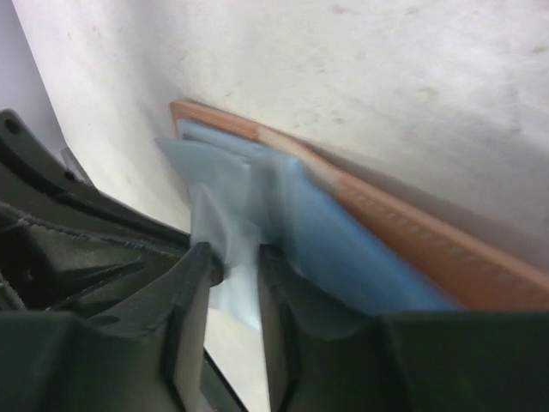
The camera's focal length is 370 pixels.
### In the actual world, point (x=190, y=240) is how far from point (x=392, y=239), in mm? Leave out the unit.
102

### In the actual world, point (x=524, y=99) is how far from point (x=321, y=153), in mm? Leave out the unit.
52

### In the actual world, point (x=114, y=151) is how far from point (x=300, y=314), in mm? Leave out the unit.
292

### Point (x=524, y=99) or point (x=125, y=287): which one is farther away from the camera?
point (x=125, y=287)

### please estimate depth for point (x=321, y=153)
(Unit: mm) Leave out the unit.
108

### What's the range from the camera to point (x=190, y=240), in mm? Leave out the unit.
168

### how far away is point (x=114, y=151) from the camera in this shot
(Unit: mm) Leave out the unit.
318

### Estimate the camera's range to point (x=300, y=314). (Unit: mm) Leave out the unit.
77

